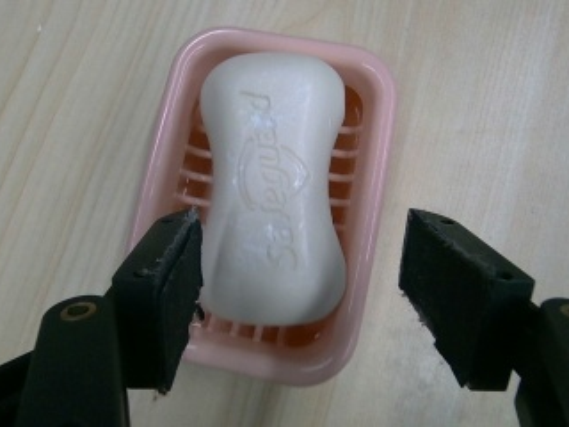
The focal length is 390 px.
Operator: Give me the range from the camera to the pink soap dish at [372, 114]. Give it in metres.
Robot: Maybe 0.141 m.
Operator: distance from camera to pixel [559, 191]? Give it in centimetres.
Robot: Depth: 16.7 cm.
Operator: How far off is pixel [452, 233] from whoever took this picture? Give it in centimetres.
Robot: Roughly 8.7 cm from the viewpoint.
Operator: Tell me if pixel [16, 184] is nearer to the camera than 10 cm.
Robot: no
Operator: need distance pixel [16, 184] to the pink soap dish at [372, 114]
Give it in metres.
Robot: Best guess: 0.162 m.
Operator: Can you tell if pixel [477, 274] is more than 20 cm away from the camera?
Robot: no
